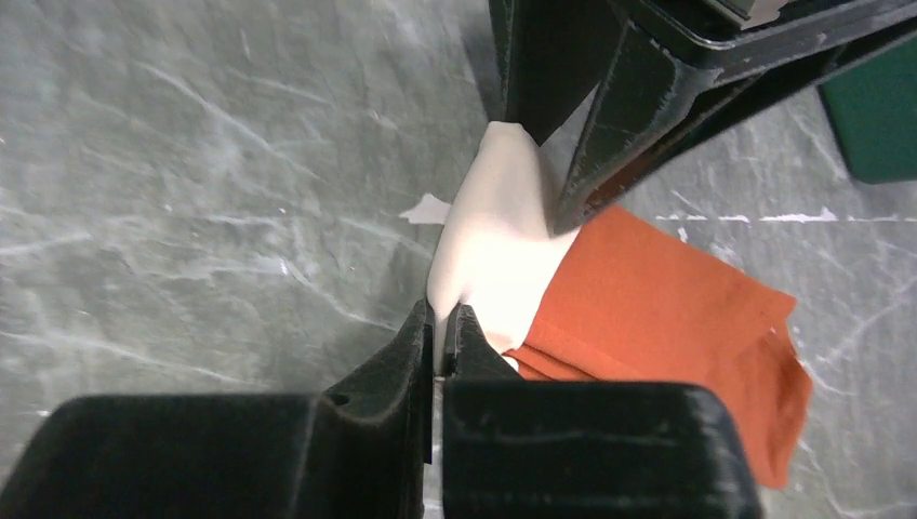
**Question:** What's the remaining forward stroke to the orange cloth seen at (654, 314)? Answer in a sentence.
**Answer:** The gripper's remaining advance to be level with the orange cloth is 3.6 cm.

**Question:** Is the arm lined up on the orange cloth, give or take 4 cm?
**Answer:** No

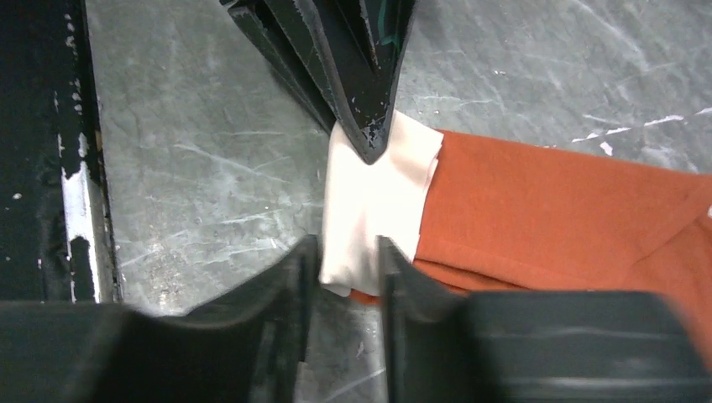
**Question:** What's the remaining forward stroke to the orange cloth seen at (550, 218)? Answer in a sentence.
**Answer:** The gripper's remaining advance to be level with the orange cloth is 2.4 cm.

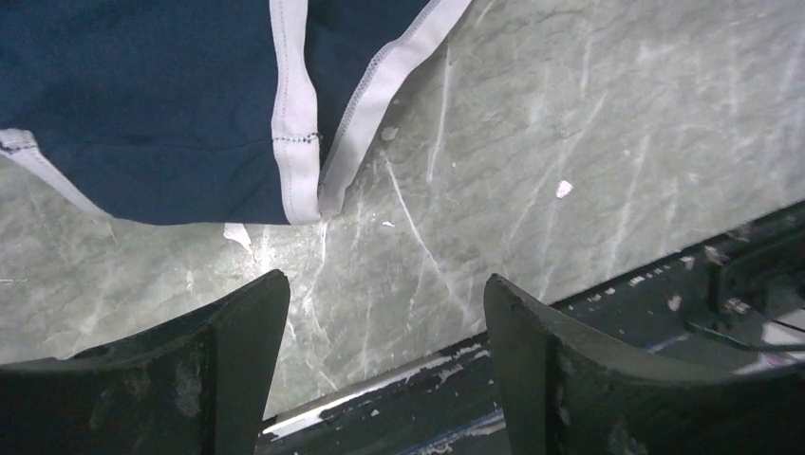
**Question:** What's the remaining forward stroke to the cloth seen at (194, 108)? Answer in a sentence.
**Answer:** The gripper's remaining advance to be level with the cloth is 5.9 cm.

